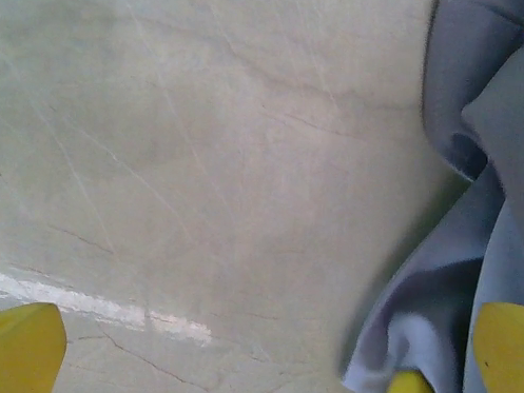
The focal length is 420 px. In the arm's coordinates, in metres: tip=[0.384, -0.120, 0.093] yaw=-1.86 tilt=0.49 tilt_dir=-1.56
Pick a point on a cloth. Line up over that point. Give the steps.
Cloth: pixel (516, 80)
Going straight down, the gripper lands at: (177, 210)
Gap right in the image ≈ 0.116 m
Gap up in the image ≈ 0.045 m
Image right, in the arm's axes = (cos(yaw), sin(yaw)) = (cos(-1.86), sin(-1.86)) = (-0.285, -0.958)
Image up, in the arm's axes = (-sin(yaw), cos(yaw)) = (0.958, -0.285)
Move = gap right × image right + gap up × image up = 0.116 × (-0.285, -0.958) + 0.045 × (0.958, -0.285) = (0.010, -0.124) m
Target = tip + move = (0.384, -0.120) + (0.010, -0.124) = (0.394, -0.244) m
Length of the move = √(0.010² + (-0.124)²) = 0.124 m
Lined up before moving (within 0.02 m)? 0.124 ≥ 0.02, so no
